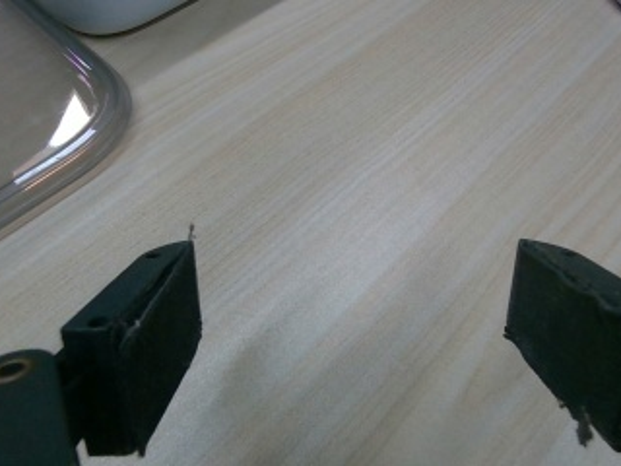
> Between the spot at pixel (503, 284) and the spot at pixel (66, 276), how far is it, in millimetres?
141 mm
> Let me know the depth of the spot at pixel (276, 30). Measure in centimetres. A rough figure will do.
20 cm
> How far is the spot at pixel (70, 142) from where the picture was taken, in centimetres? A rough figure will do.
17 cm
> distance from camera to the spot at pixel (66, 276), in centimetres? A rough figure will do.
14 cm
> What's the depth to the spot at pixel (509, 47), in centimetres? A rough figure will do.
19 cm
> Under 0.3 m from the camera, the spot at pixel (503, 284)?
yes
